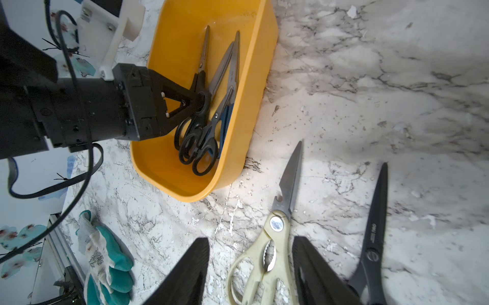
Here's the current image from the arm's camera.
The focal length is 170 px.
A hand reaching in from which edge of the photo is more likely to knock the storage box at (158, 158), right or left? left
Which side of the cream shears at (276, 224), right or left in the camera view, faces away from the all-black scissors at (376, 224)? left
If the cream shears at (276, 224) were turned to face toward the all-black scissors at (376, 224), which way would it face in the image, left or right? right
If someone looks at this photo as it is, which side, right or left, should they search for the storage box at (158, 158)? left
